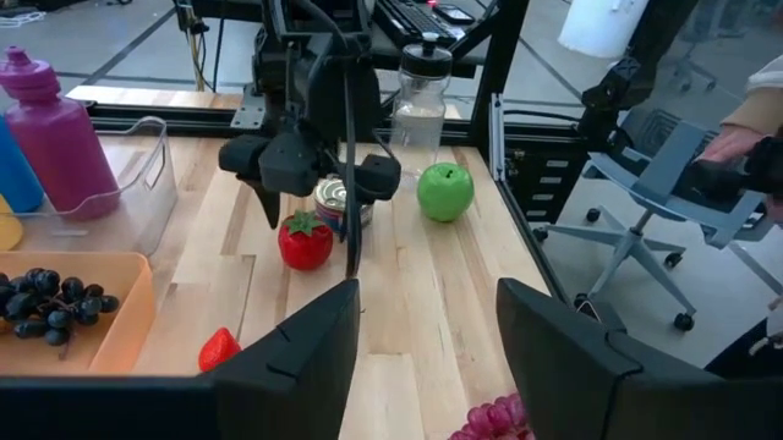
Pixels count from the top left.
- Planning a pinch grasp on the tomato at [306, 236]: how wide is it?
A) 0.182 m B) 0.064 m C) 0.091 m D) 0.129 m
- B) 0.064 m
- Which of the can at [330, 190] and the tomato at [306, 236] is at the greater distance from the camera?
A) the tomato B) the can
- B) the can
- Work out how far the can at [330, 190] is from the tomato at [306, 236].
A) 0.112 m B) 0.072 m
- A) 0.112 m
